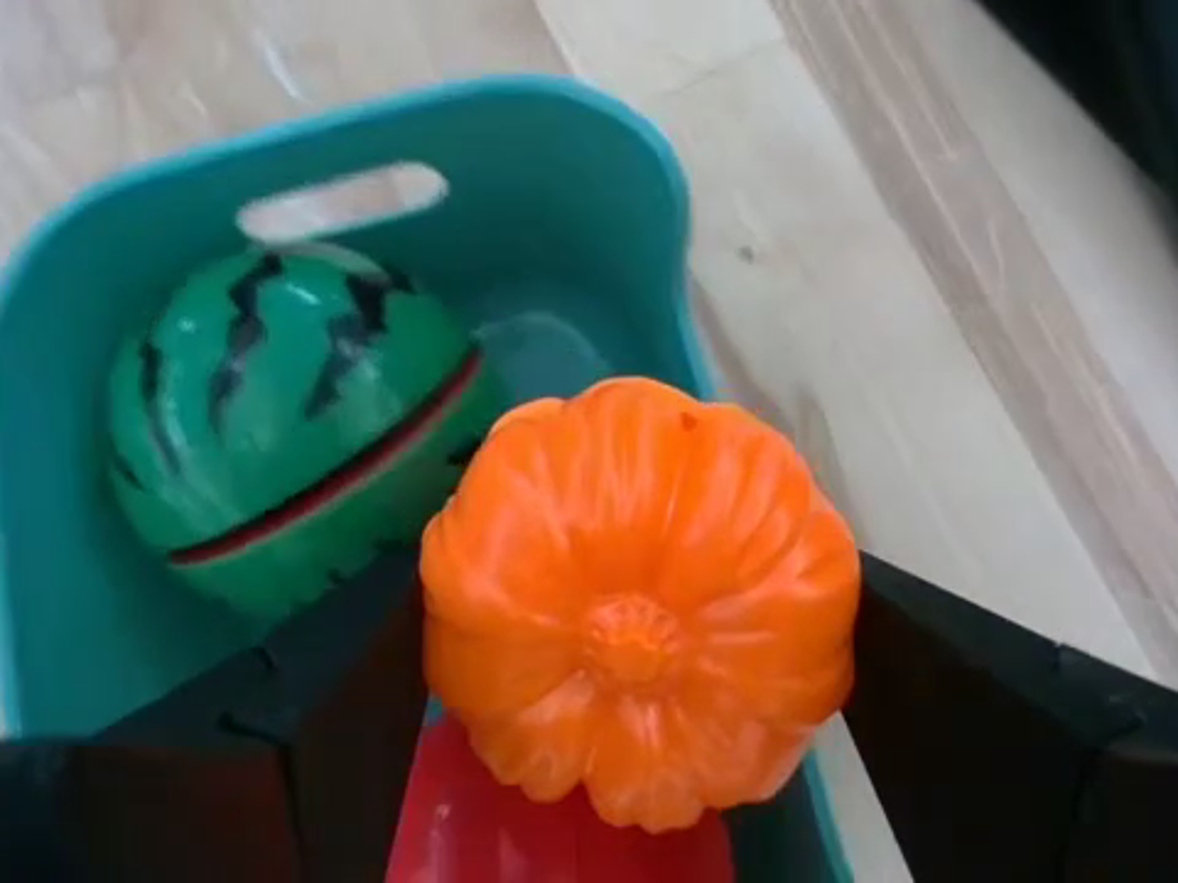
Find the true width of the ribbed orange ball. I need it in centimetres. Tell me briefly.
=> 5.1 centimetres
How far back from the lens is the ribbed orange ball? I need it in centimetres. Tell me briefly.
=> The ribbed orange ball sits about 8.5 centimetres away.
